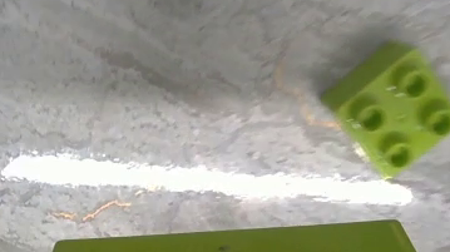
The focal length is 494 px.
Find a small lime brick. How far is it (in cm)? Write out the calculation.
Pixel: (395, 105)
Edges: (361, 64), (429, 150)
Apparent size = √((429 - 361)² + (150 - 64)²) = 110 px
Physical size ≈ 3.5 cm
Depth = focal length × physical size / apparent size = 494 × 3.5 / 110 = 15.7 cm
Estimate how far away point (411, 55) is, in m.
0.151
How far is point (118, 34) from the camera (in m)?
0.157
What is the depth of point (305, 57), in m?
0.165
